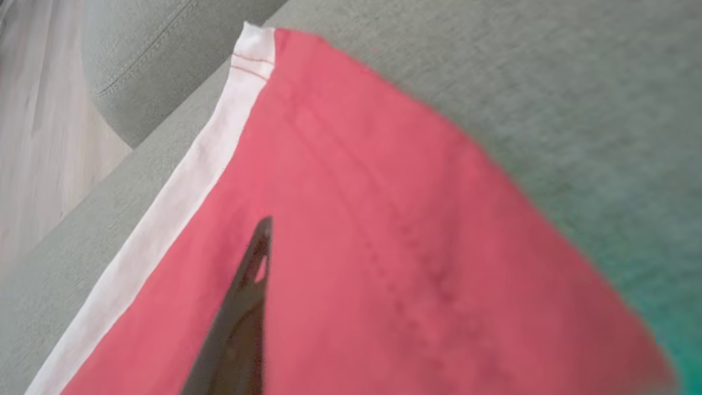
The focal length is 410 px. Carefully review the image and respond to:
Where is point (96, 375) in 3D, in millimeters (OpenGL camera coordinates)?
(-80, -57, -120)

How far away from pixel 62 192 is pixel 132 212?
1183 mm

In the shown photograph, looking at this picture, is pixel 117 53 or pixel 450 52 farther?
pixel 117 53

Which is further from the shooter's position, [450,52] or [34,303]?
[34,303]

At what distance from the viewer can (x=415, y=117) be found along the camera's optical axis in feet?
0.343

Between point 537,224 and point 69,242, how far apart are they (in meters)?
0.247

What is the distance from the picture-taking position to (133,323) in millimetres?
123

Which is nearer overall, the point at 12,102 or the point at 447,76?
the point at 447,76

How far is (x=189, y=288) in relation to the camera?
0.116m

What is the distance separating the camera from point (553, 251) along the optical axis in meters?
0.080

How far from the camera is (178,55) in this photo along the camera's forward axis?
0.342 metres

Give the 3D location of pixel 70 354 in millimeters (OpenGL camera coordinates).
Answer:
(-100, -57, -134)

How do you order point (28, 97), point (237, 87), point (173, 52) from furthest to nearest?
point (28, 97), point (173, 52), point (237, 87)

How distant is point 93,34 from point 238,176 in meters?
0.364

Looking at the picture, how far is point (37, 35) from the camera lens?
1.835 metres

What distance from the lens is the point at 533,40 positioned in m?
0.108

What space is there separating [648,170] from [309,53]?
0.090 metres

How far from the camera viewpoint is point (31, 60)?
175.1 centimetres

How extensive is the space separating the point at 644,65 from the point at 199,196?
122 mm

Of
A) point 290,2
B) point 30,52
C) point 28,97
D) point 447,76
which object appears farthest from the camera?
point 30,52

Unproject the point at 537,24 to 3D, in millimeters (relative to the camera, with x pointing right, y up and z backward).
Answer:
(45, 42, -109)

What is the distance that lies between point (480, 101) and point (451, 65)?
0.015 meters

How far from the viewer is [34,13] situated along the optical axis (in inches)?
79.84
